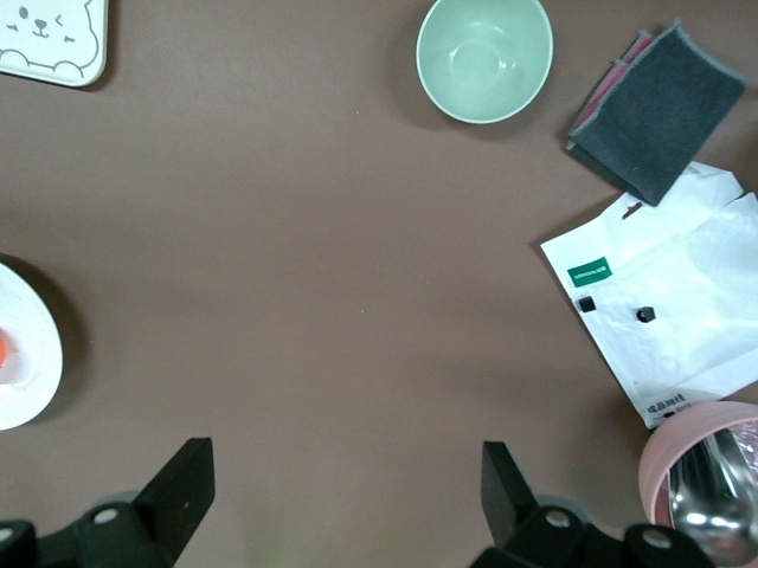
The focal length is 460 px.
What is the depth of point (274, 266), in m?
0.514
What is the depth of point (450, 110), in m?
0.432
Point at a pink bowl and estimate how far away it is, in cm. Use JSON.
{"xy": [662, 456], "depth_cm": 46.7}
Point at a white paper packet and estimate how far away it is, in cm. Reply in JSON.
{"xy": [675, 302], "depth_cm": 50.0}
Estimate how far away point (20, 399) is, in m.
0.544
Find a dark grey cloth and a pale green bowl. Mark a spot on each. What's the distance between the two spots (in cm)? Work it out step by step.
Dark grey cloth: at (660, 109), depth ≈ 44.5 cm
Pale green bowl: at (485, 58), depth ≈ 44.4 cm
Difference across the image ≈ 17.9 cm
Depth difference = 44.5 - 44.4 = 0.1 cm
Straight-line distance = sqrt(difference across the image^2 + depth difference^2) = sqrt(17.9^2 + 0.1^2) = 17.9 cm
